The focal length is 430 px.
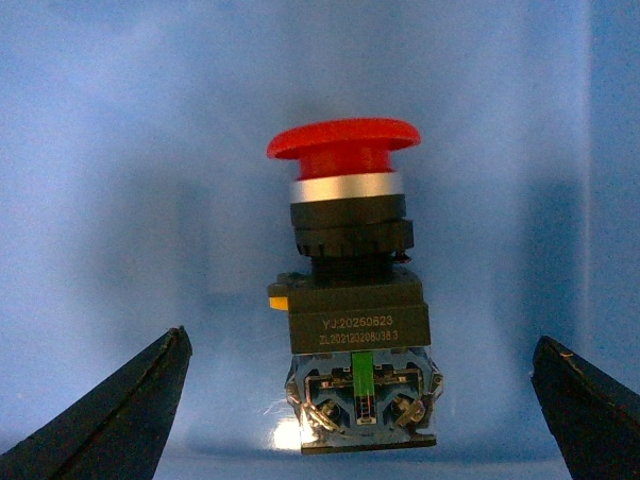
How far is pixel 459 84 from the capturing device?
5.08 inches

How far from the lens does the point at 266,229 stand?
128 millimetres

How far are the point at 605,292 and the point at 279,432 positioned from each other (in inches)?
4.15

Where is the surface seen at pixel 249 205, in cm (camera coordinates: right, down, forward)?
(-2.1, -1.0, 12.8)

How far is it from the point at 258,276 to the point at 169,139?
0.163 feet

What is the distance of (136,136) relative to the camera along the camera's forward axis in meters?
0.129

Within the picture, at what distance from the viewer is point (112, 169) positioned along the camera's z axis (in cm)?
13.0

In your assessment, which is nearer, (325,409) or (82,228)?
(325,409)

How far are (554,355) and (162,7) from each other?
0.142m

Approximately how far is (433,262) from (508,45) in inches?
2.71

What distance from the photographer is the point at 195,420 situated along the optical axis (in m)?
0.130

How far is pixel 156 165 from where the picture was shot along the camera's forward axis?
5.06 inches

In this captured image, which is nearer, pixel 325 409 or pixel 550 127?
pixel 325 409

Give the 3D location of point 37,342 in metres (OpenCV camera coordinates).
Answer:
(-0.089, 0.032, 0.132)

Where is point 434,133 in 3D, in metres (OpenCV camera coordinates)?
(0.035, -0.032, 0.129)

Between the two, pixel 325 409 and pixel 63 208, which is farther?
pixel 63 208

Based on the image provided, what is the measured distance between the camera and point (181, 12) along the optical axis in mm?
128

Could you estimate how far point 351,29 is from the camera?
0.426ft

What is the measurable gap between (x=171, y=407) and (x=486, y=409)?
9.1 centimetres

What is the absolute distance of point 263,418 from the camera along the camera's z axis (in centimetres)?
12.9

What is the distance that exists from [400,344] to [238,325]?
0.175 feet
